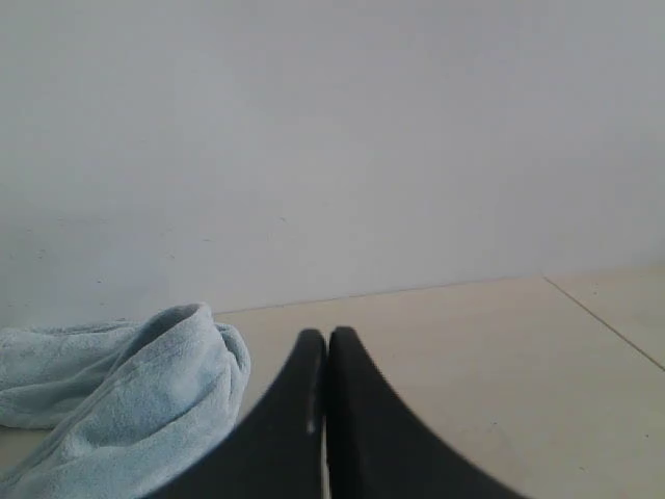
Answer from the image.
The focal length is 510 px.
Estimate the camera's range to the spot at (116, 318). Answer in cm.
Roughly 67.4cm.
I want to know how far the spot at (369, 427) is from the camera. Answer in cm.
The depth is 7.6cm.
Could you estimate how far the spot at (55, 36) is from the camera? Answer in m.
0.538m, roughly.
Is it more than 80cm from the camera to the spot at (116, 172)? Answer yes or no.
no
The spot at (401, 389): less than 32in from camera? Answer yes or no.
yes
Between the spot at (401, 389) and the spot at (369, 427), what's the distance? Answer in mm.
It's about 438mm.
